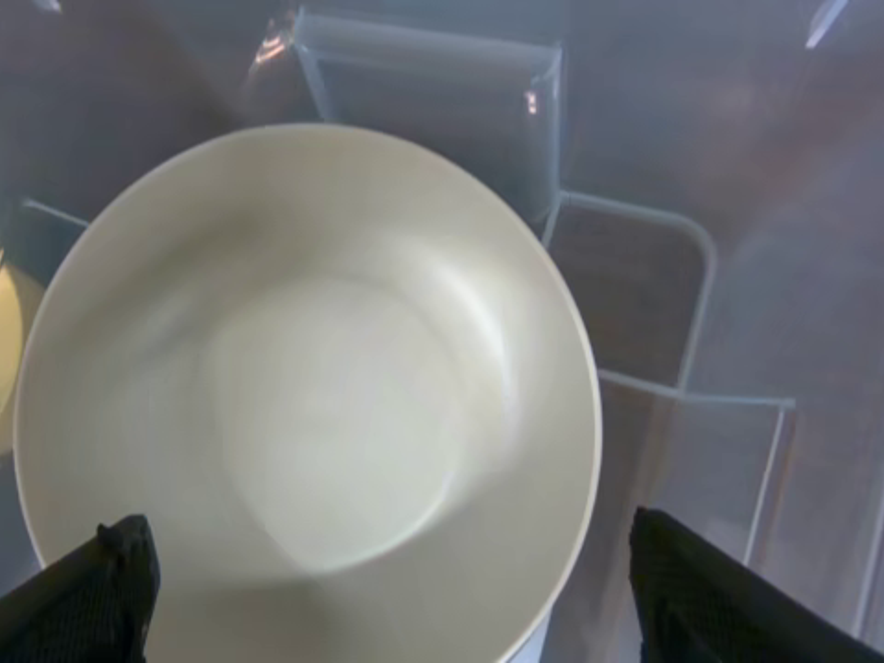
Query: The large bowl at pixel x=306, y=380, left or right of the fingertips, and how much? Round it.
Result: left 0.03 metres
Query: Quick one: depth of the large bowl at pixel x=306, y=380? Round it.
Result: around 0.25 metres
